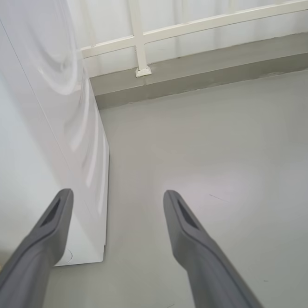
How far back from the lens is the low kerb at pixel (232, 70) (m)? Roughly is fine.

Maybe 1.01m.

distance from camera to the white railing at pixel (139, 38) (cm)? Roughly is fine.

Looks like 98cm.

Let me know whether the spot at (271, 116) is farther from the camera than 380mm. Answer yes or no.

yes

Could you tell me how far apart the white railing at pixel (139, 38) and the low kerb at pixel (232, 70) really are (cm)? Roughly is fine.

Just about 41cm.

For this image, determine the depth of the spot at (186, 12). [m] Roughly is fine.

It's 0.97m away.

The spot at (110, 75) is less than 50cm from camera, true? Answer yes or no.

no

